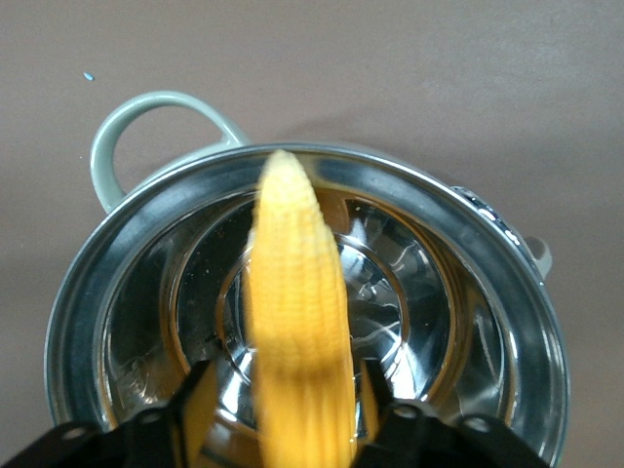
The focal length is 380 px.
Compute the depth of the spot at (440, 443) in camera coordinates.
10.5 cm, roughly.

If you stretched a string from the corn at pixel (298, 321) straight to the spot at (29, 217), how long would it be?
It's about 26.1 cm.

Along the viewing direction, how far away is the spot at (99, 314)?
Somewhere near 18.0 cm.

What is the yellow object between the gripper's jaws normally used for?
It is normally eaten as food.

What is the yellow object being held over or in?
A round, shiny metal container

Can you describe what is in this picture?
A black gripper holds a yellow ear of corn over a shiny metal pot or bowl with a pale green handle, on a plain brownish-grey surface.

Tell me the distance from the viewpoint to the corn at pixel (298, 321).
Close to 16.8 cm.

